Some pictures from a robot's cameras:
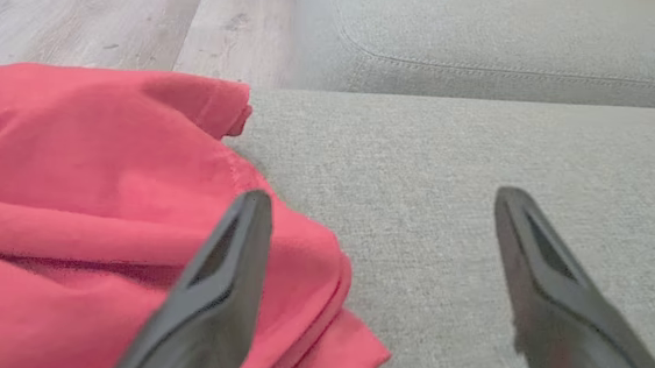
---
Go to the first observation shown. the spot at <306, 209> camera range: 25 cm
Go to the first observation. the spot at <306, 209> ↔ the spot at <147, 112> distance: 8 cm
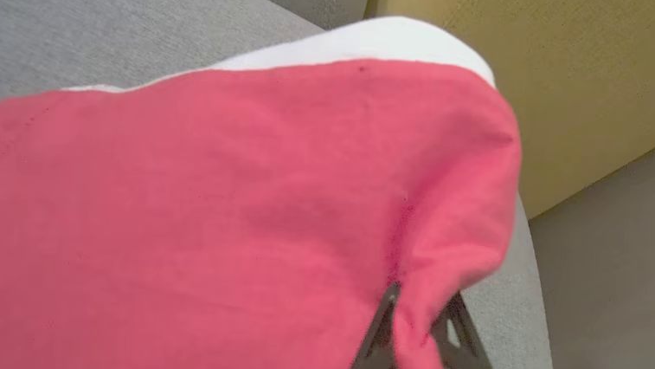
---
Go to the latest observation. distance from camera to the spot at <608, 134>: 40 cm
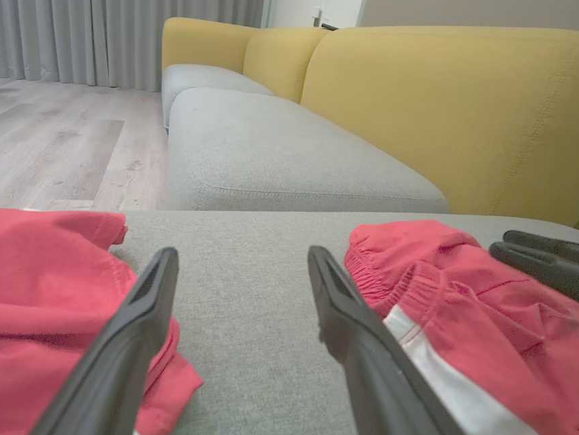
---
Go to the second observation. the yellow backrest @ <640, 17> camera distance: 31 cm
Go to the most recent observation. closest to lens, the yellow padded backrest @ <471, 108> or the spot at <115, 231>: the spot at <115, 231>
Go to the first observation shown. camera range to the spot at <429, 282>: 22 cm
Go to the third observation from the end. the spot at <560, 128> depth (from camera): 36 cm
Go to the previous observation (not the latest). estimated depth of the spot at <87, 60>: 20 cm
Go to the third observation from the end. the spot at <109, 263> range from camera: 17 cm
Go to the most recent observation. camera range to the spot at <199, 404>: 16 cm
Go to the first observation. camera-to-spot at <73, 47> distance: 127 cm
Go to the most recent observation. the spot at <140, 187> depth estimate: 122 cm
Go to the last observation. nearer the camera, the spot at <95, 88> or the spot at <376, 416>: the spot at <376, 416>
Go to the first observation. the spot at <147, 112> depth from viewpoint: 22 cm
